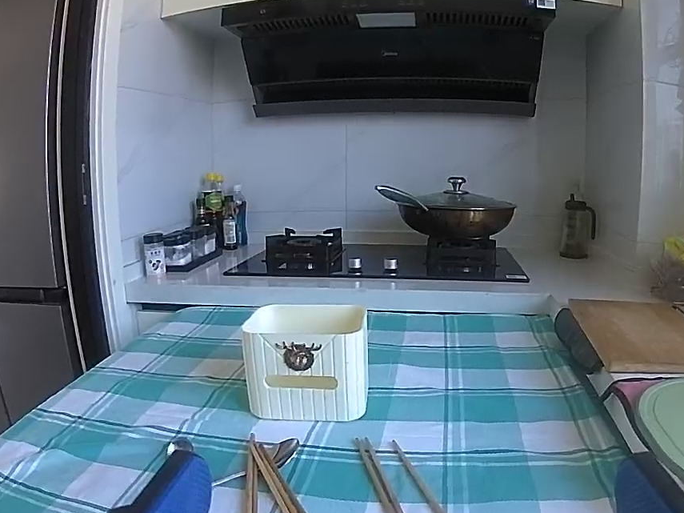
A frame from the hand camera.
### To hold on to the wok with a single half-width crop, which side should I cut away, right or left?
left

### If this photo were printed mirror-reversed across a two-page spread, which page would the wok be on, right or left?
left

